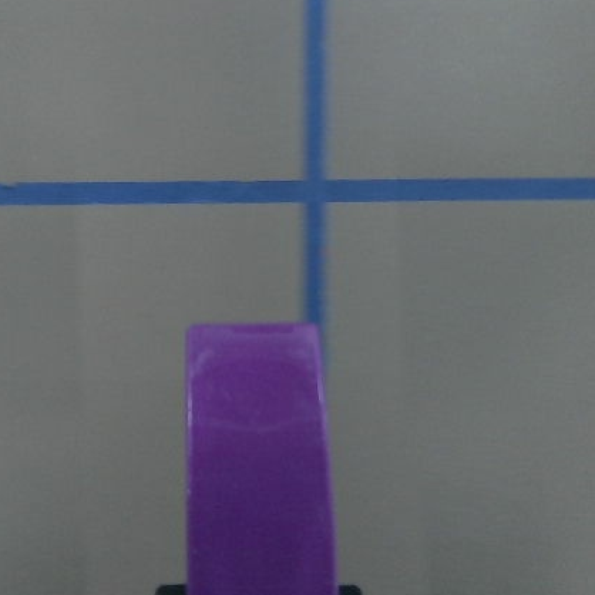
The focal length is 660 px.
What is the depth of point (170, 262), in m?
0.29
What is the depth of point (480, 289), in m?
0.30
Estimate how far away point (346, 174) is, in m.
0.30
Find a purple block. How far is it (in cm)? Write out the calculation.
Pixel: (261, 541)
Edges: (188, 465), (328, 464)
Apparent size = sqrt((328 - 188)**2 + (465 - 464)**2) = 140 px
Real size ~ 3.1 cm
Depth = focal length * real size / apparent size = 660 * 3.1 / 140 = 14.6 cm
